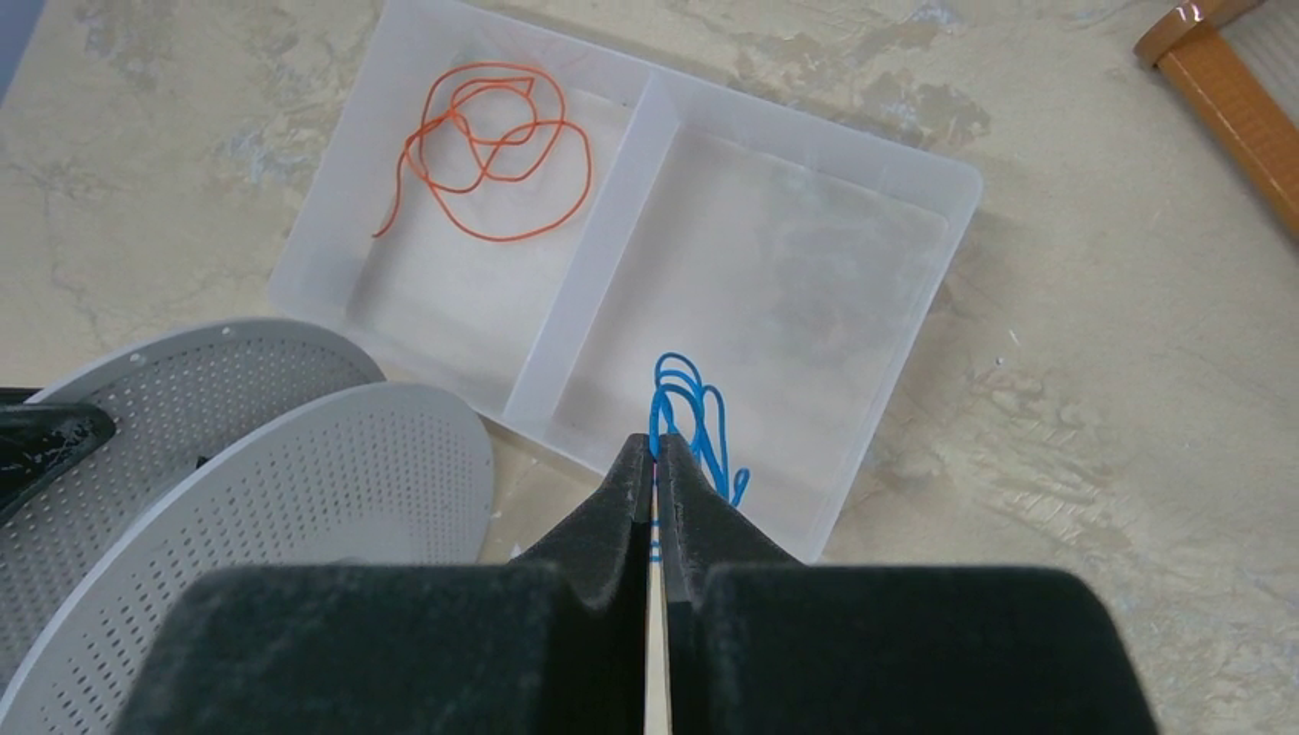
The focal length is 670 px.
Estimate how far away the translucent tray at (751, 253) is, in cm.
32.5
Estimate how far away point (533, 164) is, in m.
0.35
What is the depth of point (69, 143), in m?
0.44
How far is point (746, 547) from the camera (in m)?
0.08
